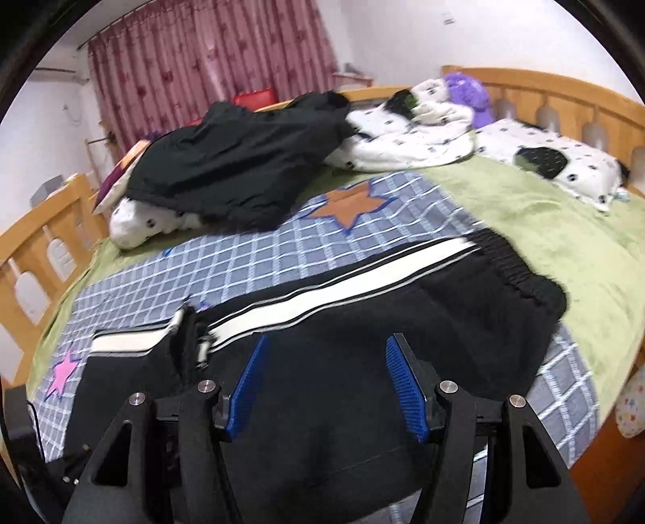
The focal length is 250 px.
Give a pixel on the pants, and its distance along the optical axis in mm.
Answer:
(444, 306), 214 mm

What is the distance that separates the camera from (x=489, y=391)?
146 millimetres

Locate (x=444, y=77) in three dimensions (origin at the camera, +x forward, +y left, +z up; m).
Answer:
(0.841, -0.583, 0.980)

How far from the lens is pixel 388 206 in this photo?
0.44 metres

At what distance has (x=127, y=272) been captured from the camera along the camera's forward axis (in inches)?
18.85

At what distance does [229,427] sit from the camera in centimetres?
6.0

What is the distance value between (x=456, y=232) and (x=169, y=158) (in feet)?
2.10

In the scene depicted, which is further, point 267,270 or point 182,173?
point 182,173

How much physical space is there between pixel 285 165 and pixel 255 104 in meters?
1.82

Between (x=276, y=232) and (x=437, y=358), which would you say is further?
(x=276, y=232)

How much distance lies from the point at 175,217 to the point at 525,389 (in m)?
0.74

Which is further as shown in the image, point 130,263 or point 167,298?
point 130,263

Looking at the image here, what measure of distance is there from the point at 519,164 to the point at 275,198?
0.74 meters

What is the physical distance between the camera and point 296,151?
46.8 centimetres

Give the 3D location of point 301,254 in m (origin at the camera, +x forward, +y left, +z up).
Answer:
(0.398, 0.041, 0.033)

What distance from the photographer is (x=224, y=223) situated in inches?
21.33

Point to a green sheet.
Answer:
[524,210]

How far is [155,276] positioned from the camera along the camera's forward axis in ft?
1.48

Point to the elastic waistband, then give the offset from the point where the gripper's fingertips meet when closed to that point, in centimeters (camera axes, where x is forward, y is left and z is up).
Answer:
[512,266], offset (7.7, -19.1, 4.5)

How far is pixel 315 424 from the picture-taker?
182 millimetres
